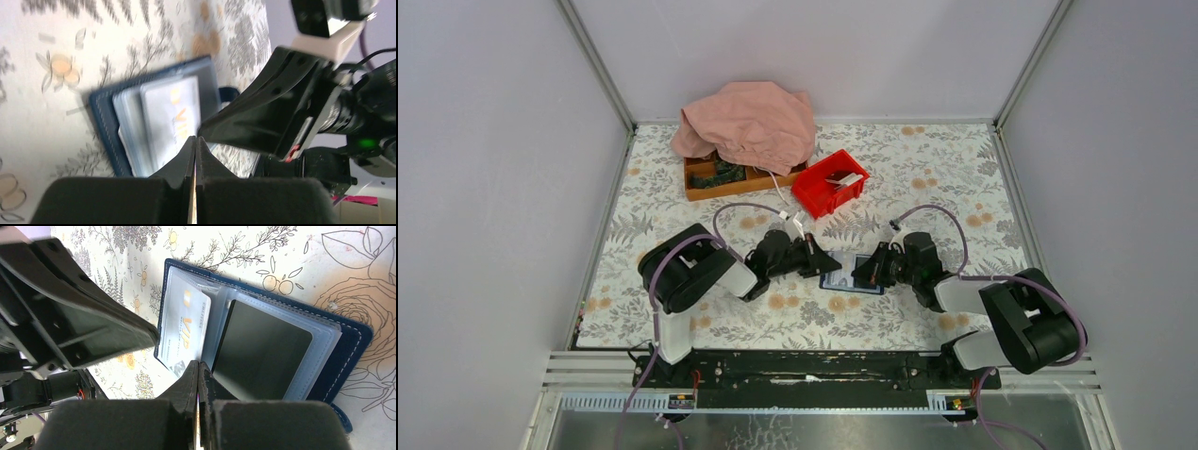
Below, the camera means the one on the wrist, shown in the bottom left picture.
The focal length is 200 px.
**How much left-right adjustment before the fingers are lined up with the light silvery card marked VIP at column 185, row 326? Roughly is fine.**
Left by 0.01 m

**How far must I translate sideways so my jaws align with the dark card at column 261, row 350? Roughly is fine.**
Right by 0.04 m

**How far should I advance the hand so its fingertips are level with the light silvery card marked VIP at column 185, row 326? Roughly is fine.**
0.02 m

